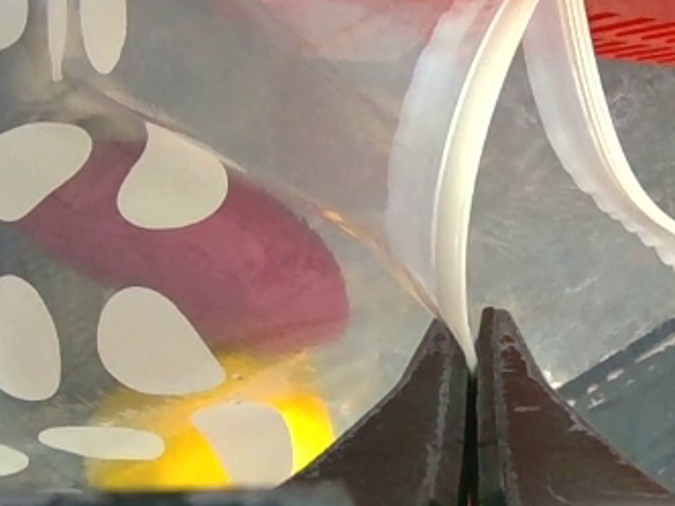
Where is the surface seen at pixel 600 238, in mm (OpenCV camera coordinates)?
(135, -7, 435)

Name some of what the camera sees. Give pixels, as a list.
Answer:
- magenta aubergine (202, 248)
- white zipper strip (454, 137)

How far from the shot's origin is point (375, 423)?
3.85 inches

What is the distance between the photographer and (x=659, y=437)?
17.61 inches

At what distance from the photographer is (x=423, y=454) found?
0.088 metres

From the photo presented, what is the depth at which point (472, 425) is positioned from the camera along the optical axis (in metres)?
0.102

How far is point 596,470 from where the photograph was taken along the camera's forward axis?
8.1cm

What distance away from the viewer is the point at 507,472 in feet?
0.269

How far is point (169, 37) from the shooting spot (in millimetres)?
194

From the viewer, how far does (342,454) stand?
0.295 feet

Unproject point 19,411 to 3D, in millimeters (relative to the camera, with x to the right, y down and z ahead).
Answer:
(-78, 39, 237)

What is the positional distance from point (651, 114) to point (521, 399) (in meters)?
0.388
